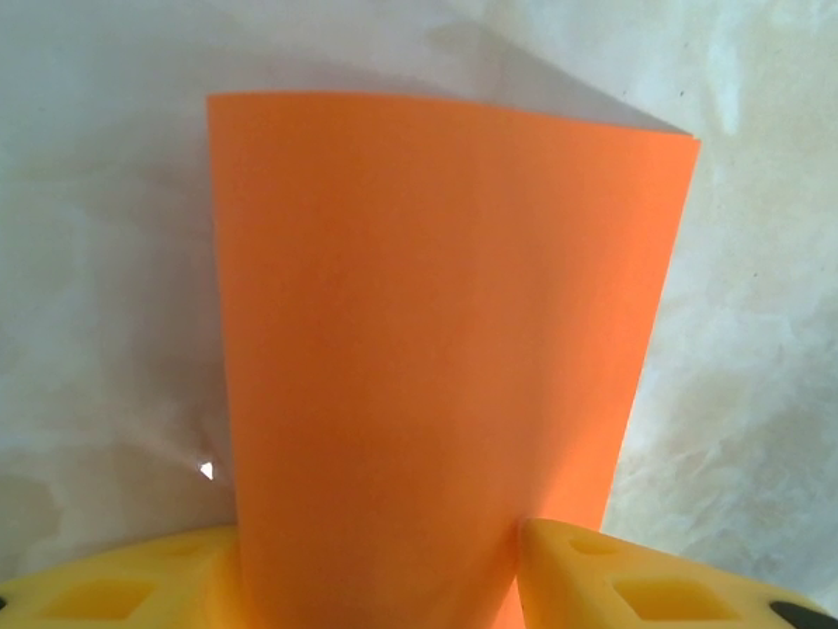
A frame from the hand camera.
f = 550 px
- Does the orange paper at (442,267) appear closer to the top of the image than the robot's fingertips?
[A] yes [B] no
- A
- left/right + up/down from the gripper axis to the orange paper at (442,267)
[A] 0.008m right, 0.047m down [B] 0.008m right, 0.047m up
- B
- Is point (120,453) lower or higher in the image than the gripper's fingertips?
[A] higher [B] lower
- A
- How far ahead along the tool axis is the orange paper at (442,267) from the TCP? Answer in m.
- 0.007m
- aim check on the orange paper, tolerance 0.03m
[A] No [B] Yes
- A
